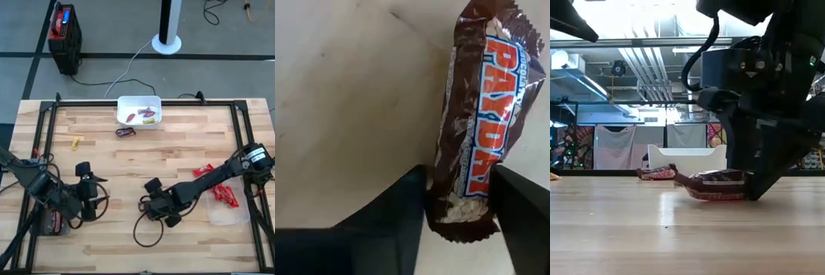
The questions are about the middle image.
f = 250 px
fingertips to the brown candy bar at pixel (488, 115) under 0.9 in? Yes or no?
No.
